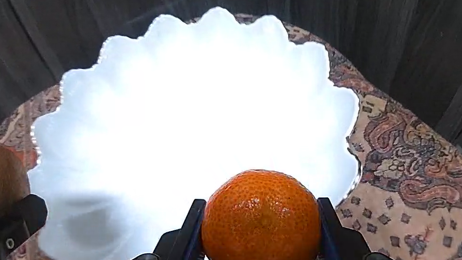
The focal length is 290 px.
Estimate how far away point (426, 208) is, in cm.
21.5
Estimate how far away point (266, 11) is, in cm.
52.0
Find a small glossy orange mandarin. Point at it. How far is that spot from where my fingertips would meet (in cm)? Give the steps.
Where the fingertips would meet: pixel (262, 208), depth ≈ 12.9 cm
Small glossy orange mandarin: pixel (262, 224), depth ≈ 9.0 cm
Ahead = object depth − fingertip depth = 9.0 − 12.9 = -3.9 cm
Right of the fingertips ≈ 0.0 cm
Down from the fingertips ≈ -0.6 cm
Total distance = √(ahead² + right² + down²) = √((-3.9)² + 0.0² + (-0.6)²) = 3.9 cm
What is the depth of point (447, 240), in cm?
19.5
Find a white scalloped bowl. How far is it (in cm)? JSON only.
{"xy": [179, 108], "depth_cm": 29.2}
